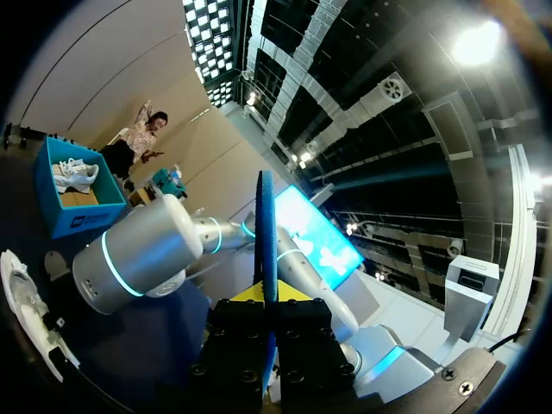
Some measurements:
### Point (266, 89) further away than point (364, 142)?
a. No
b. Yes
b. Yes

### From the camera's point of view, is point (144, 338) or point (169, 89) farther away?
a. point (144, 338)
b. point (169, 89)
b. point (169, 89)

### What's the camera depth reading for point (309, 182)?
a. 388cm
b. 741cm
b. 741cm

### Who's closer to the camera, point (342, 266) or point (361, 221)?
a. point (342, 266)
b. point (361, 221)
a. point (342, 266)

